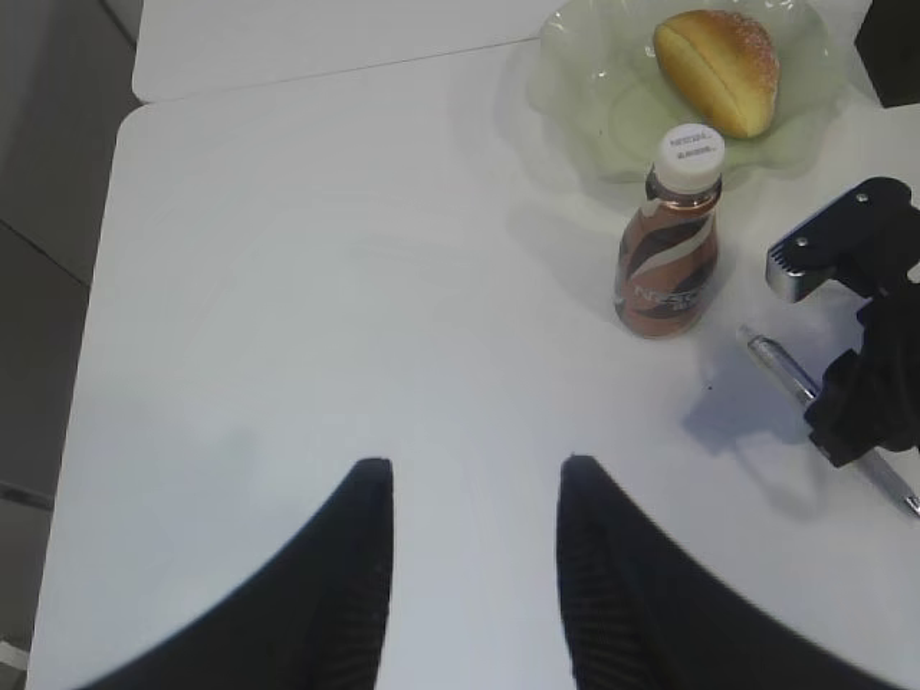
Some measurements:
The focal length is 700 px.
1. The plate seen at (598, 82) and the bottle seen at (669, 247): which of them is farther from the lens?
The plate
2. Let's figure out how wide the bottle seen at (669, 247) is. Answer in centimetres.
About 4.6 centimetres
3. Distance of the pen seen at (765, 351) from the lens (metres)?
About 0.451 metres
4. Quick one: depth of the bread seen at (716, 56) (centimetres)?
About 50.0 centimetres
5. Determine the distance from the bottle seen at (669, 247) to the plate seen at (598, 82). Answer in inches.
About 9.3 inches
